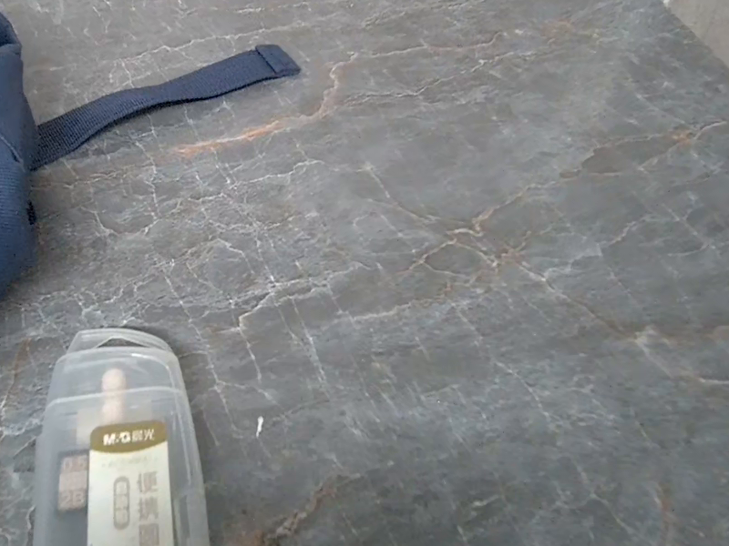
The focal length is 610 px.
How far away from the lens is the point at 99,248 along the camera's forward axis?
0.757 feet

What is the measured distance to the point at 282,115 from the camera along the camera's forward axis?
0.978ft

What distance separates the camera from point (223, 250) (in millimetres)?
240

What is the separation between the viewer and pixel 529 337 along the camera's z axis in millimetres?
238

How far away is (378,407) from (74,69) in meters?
0.23

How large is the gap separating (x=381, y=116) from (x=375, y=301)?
0.11m

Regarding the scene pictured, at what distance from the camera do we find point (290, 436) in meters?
0.20

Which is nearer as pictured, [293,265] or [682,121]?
[293,265]

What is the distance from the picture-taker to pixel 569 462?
0.21 meters

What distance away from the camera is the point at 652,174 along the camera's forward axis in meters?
0.30

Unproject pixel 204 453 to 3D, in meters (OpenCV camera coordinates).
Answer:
(-0.051, 0.053, 0.189)

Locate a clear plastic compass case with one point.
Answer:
(122, 533)

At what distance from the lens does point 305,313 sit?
22.7 centimetres

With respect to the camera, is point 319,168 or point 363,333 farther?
point 319,168

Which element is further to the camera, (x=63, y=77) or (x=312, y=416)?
(x=63, y=77)

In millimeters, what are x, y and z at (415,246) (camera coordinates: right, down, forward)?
(18, -11, 256)

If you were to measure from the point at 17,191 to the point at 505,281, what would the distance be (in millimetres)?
181

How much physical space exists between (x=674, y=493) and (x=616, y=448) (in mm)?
17
